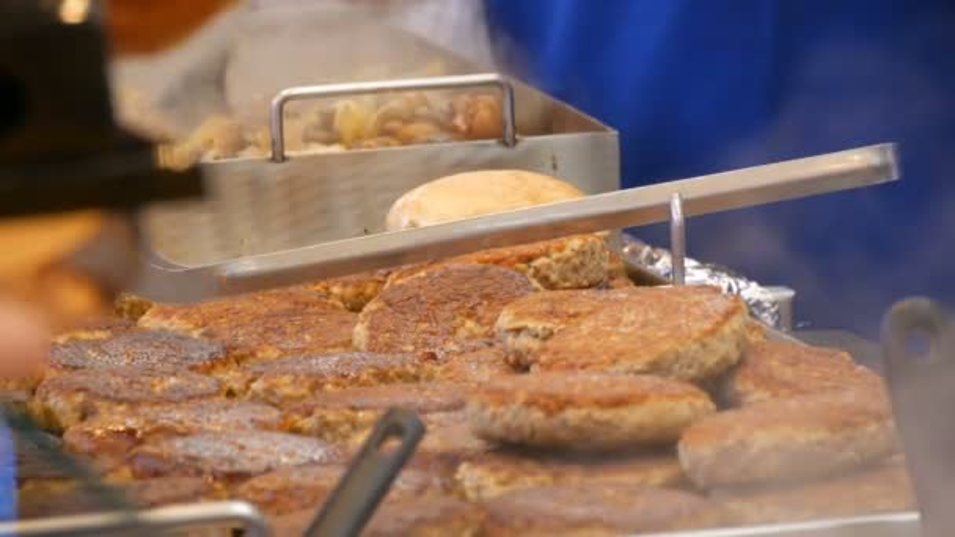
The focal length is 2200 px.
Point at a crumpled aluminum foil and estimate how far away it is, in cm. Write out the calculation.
Position in the image: (706, 278)
Edge pixels: (624, 244), (778, 308)
Span in the image = √((778 − 624)² + (308 − 244)²) = 167 px
Actual span ≈ 8.7 cm
Distance = focal length × actual span / span in the image = 2200 × 8.7 / 167 = 114.6 cm
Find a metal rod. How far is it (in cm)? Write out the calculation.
Position in the image: (385, 88)
Edge pixels: (272, 110), (511, 88)
Span in the image = √((511 − 272)² + (110 − 88)²) = 240 px
Actual span ≈ 13.4 cm
Distance = focal length × actual span / span in the image = 2200 × 13.4 / 240 = 122.8 cm
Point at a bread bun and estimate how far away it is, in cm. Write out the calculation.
Position in the image: (476, 197)
Edge pixels: (388, 211), (580, 190)
Span in the image = √((580 − 388)² + (211 − 190)²) = 193 px
Actual span ≈ 9.7 cm
Distance = focal length × actual span / span in the image = 2200 × 9.7 / 193 = 110.6 cm
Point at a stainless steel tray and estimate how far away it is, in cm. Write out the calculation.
Position in the image: (366, 173)
Edge pixels: (145, 230), (611, 131)
Span in the image = √((611 − 145)² + (230 − 131)²) = 476 px
Actual span ≈ 26.6 cm
Distance = focal length × actual span / span in the image = 2200 × 26.6 / 476 = 122.9 cm
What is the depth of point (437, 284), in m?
0.973
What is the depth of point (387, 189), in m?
1.223
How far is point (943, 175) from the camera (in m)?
1.415
